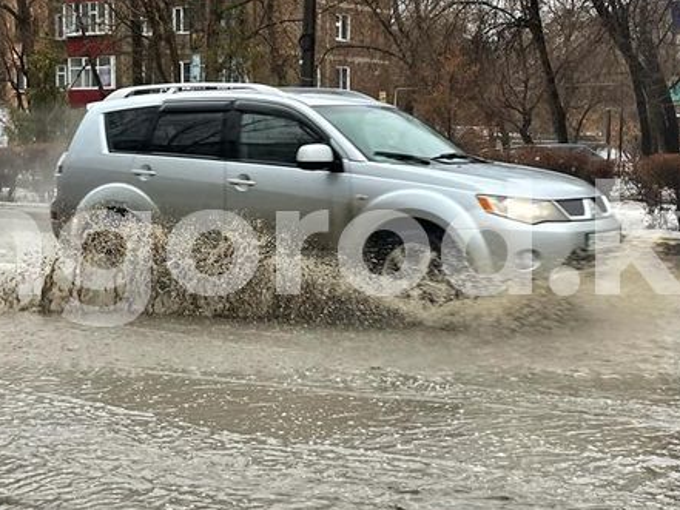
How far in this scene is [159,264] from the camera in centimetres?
867

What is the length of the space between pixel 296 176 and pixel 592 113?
189 ft

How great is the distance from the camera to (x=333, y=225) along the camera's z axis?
8.37m

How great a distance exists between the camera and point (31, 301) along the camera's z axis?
350 inches

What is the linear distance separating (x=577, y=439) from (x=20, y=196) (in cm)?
2012

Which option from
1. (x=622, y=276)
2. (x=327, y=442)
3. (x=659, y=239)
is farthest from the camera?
(x=659, y=239)

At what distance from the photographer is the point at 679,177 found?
16611 mm

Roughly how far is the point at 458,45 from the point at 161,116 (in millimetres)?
21962

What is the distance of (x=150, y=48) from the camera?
981 inches

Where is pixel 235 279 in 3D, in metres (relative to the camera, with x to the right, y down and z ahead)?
(-0.78, 0.18, 8.40)

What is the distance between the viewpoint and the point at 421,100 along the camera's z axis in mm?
29639

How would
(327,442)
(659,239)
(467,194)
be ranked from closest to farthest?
(327,442) < (467,194) < (659,239)

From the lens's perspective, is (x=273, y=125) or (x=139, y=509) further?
(x=273, y=125)

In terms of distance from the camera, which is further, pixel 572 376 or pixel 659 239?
pixel 659 239

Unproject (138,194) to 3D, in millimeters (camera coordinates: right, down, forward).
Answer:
(-1694, -505, 9430)

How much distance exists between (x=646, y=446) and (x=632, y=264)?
20.5 feet

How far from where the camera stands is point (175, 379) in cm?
651

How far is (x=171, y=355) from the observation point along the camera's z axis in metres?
7.18

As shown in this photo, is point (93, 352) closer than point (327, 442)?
No

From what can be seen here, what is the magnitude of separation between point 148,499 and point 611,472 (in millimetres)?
1915

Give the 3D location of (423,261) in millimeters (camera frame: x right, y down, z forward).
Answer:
(589, 43, 7982)

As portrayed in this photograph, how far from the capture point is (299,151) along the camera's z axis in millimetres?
8401

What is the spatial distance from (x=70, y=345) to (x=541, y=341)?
123 inches
